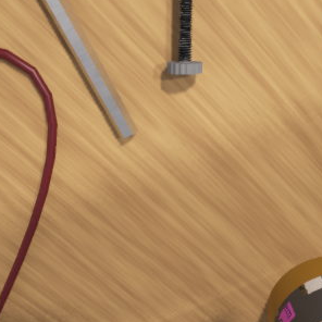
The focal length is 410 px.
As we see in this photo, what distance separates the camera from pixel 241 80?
0.18 meters

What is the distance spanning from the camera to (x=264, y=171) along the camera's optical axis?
0.19 meters

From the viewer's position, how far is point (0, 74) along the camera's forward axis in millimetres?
179

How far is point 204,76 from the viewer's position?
17.8 centimetres

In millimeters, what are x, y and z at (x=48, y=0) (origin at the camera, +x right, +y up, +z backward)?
(-43, 61, -163)

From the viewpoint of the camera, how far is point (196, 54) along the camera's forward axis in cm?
17.5

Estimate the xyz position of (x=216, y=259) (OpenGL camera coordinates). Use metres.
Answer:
(0.029, -0.051, -0.207)

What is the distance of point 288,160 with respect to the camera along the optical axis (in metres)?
0.19

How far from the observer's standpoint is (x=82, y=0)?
0.17 meters

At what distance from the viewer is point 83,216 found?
20.0 centimetres

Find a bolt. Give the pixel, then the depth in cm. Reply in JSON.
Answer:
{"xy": [185, 46], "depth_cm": 16.5}
